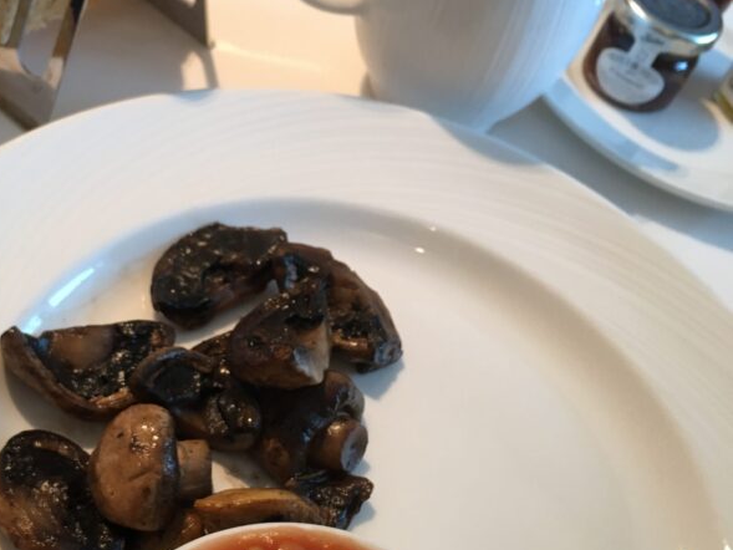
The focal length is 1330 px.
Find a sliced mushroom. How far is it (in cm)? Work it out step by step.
Position in the image: (84, 362)
Endpoints: (9, 370), (172, 342)
Apparent size = sqrt((172 - 9)^2 + (370 - 342)^2) = 165 px
Actual size: about 4.5 cm
Distance from the camera = focal length * actual size / apparent size = 1330 * 4.5 / 165 = 36.3 cm
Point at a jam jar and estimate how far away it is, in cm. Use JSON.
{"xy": [651, 41], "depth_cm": 45.7}
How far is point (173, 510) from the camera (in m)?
0.342
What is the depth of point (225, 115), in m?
0.423
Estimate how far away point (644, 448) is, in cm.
38.6
